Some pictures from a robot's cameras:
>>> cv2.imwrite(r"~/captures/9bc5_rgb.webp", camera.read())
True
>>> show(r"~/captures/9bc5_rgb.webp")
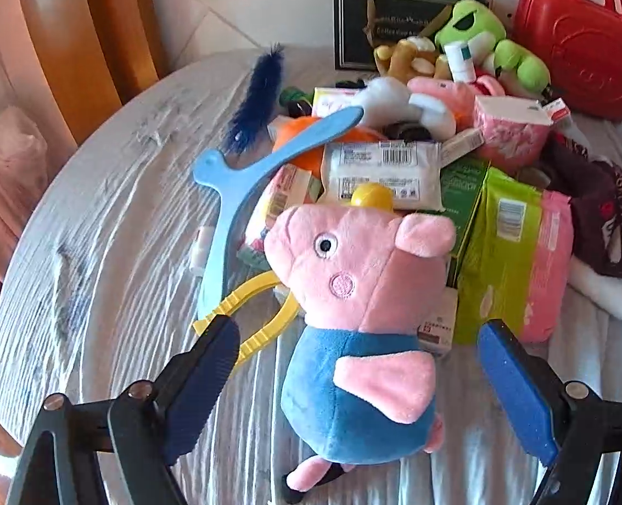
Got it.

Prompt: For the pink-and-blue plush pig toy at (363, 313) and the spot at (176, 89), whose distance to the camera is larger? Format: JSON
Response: {"answer": "spot at (176, 89)"}

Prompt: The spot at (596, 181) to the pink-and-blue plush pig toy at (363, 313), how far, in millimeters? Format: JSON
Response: {"answer_mm": 301}

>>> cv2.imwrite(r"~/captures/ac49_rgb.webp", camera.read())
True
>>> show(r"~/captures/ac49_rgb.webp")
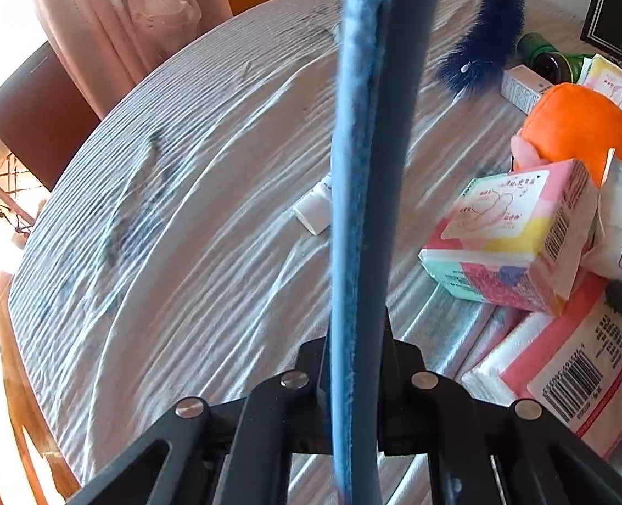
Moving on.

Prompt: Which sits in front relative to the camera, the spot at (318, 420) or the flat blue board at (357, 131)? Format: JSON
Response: {"answer": "flat blue board at (357, 131)"}

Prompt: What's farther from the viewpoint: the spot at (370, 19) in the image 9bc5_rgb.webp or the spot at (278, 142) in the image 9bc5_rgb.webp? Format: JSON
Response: {"answer": "spot at (370, 19) in the image 9bc5_rgb.webp"}

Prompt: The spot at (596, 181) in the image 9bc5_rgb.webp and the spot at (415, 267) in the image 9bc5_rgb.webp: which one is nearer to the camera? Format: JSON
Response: {"answer": "spot at (415, 267) in the image 9bc5_rgb.webp"}

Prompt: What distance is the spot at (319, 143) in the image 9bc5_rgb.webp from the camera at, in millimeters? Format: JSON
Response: {"answer_mm": 306}

